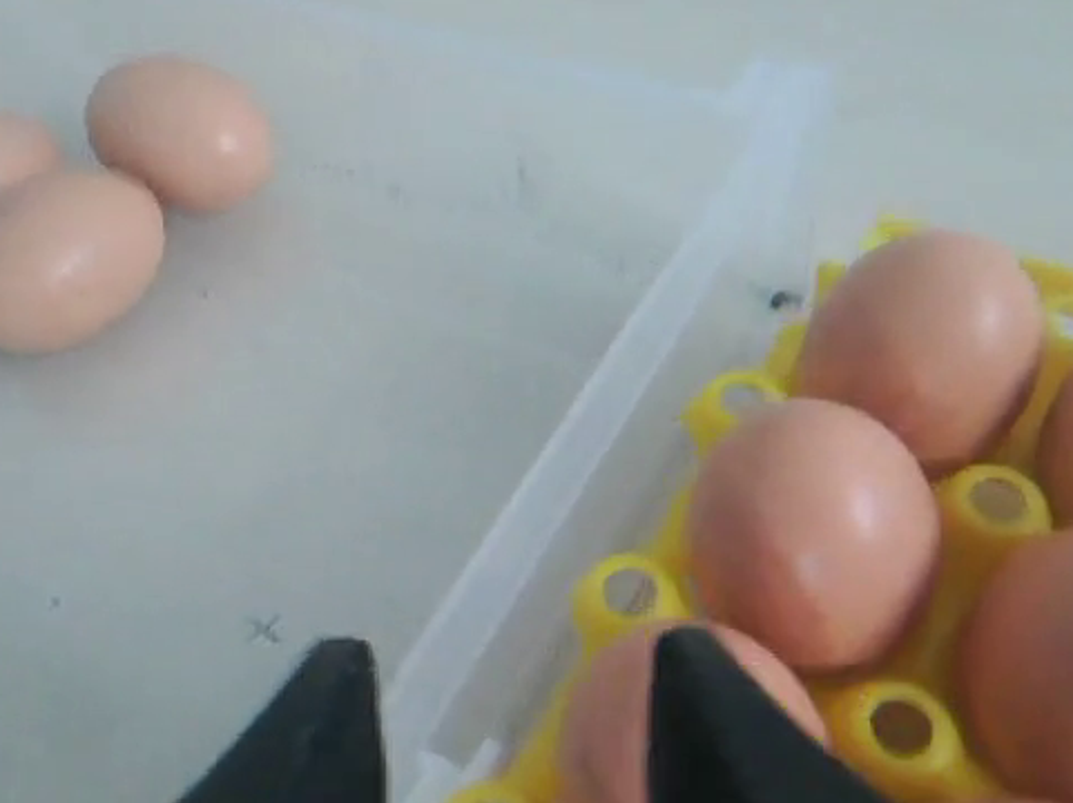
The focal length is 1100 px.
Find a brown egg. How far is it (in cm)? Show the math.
Location: (810, 505)
Endpoints: (705, 464), (922, 597)
Apparent size = sqrt((922 - 705)^2 + (597 - 464)^2) = 255 px
Physical size ≈ 4.1 cm
Distance = focal length * physical size / apparent size = 1100 * 4.1 / 255 = 17.7 cm
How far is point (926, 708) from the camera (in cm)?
17.3
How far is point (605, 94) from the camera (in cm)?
25.5
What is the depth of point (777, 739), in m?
0.091
